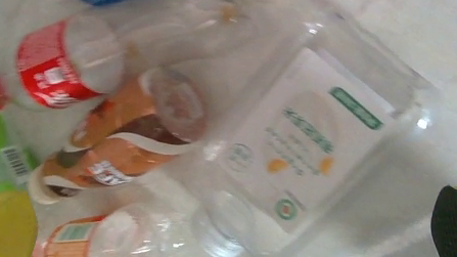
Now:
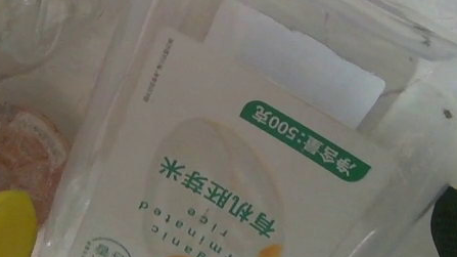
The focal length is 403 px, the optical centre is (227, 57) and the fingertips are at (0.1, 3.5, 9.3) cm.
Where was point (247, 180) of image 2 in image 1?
[325, 124]
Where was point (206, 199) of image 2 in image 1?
[301, 130]
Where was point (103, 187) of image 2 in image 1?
[251, 117]
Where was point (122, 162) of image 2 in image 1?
[265, 106]
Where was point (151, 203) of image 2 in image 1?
[273, 129]
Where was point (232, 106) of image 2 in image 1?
[326, 87]
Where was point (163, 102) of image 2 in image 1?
[295, 80]
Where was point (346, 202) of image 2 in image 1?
[369, 139]
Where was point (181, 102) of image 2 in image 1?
[304, 82]
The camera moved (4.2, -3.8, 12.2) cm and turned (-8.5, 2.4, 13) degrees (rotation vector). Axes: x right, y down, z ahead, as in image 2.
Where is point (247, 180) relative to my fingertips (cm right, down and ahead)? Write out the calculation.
In image 1: (325, 124)
Lens distortion: small
Without the rotation = (325, 124) rotated by (8.5, -2.4, -13) degrees = (312, 42)
Disparity in y = 42 - 180 = -138 px
Pixels from centre = 42 - 57 = -15 px
Depth = (focal length * move down - pixels from centre * move ahead) / disparity = (403 * (-3.8) - (-15) * 12.2) / (-138) = (-1531.4 - (-183)) / (-138) = -1348.4 / (-138) = 9.8 cm
Right of the camera = (x - centre x) * depth / focal length = (247 - 227) * 9.8 / 403 = 0.5 cm
Down from the camera = (y - centre y) * depth / focal length = (180 - 57) * 9.8 / 403 = 3.0 cm
From the fingertips = (right, down, depth) - fingertips = (0.5, 3.0, 9.8) - (0.1, 3.5, 9.3) = (0.4, -0.5, 0.5) cm
Would the fingertips close on that exact spot? maybe
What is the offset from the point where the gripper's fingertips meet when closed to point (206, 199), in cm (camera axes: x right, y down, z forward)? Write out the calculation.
In image 1: (301, 130)
Lens distortion: small
Without the rotation = (301, 130) rotated by (8.5, -2.4, -13) degrees = (290, 53)
Disparity in y = 53 - 199 = -146 px
Pixels from centre = 53 - 57 = -4 px
Depth = (focal length * move down - pixels from centre * move ahead) / disparity = (403 * (-3.8) - (-4) * 12.2) / (-146) = (-1531.4 - (-48.8)) / (-146) = -1482.6 / (-146) = 10.2 cm
Right of the camera = (x - centre x) * depth / focal length = (206 - 227) * 10.2 / 403 = -0.5 cm
Down from the camera = (y - centre y) * depth / focal length = (199 - 57) * 10.2 / 403 = 3.6 cm
From the fingertips = (right, down, depth) - fingertips = (-0.5, 3.6, 10.2) - (0.1, 3.5, 9.3) = (-0.6, 0.1, 0.9) cm
Would the fingertips close on that exact spot? maybe
